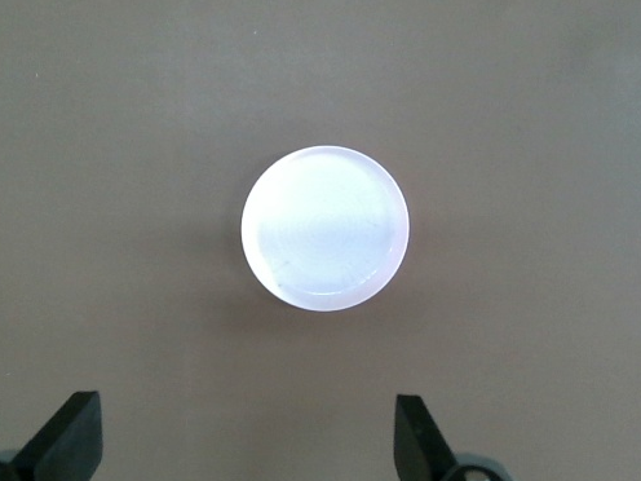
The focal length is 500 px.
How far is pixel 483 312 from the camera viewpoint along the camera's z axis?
0.604 m

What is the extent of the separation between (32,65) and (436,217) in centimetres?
47.6

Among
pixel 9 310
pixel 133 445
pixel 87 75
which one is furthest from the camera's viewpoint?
pixel 133 445

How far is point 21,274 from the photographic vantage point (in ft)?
1.819

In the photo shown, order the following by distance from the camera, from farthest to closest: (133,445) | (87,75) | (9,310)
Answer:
(133,445) → (9,310) → (87,75)

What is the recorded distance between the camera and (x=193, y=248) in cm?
56.4

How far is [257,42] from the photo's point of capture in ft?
1.727

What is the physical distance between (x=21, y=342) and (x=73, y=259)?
0.399 ft

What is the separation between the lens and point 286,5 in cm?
52.2

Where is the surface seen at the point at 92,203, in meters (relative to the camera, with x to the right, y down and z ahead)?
(-0.257, -0.042, 0.546)

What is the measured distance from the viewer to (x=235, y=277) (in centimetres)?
57.4

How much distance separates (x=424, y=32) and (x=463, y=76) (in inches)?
2.51

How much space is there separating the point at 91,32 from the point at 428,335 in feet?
1.671

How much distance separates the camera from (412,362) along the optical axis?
2.002 ft

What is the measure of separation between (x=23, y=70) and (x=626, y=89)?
2.168 feet

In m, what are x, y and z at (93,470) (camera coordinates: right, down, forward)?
(-0.065, 0.066, 0.140)

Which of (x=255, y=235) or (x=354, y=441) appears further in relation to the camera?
(x=354, y=441)

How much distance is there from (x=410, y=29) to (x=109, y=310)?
46.4 centimetres

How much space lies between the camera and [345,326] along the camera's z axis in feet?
1.953

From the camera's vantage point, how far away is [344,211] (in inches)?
22.25

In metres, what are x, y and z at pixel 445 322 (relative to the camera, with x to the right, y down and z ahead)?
(0.146, 0.096, 0.603)

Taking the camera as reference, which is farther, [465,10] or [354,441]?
[354,441]

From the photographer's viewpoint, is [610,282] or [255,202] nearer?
[255,202]
